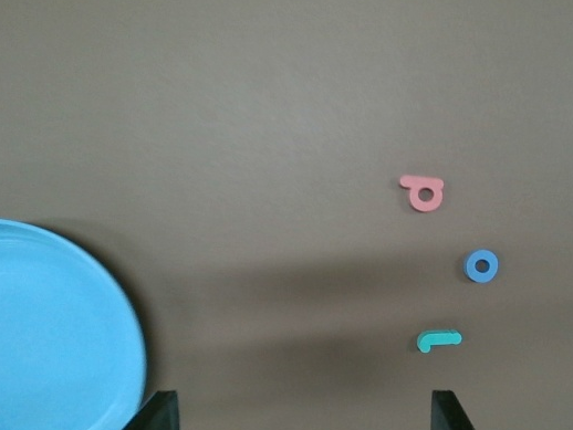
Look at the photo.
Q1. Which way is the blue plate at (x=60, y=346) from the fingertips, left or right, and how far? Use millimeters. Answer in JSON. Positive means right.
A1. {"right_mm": -186}

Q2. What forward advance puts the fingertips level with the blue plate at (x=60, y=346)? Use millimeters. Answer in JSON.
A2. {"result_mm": 139}

